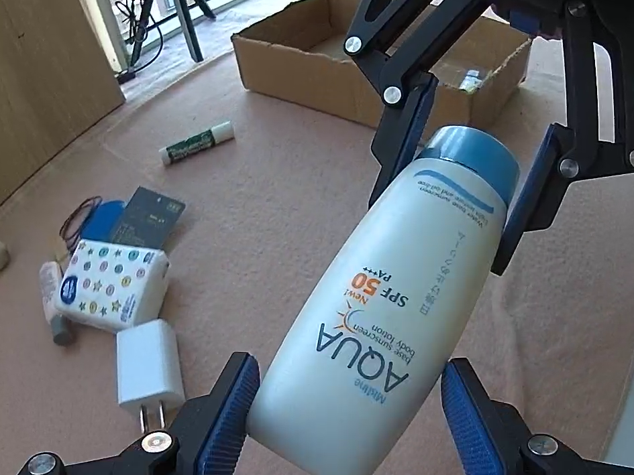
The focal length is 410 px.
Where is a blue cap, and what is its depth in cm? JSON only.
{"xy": [465, 145], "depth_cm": 14.4}
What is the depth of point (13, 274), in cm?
27.9
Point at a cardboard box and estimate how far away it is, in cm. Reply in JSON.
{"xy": [290, 54], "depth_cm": 32.9}
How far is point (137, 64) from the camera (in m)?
0.521
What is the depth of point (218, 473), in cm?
7.6
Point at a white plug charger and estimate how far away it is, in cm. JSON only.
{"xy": [148, 360], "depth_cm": 20.1}
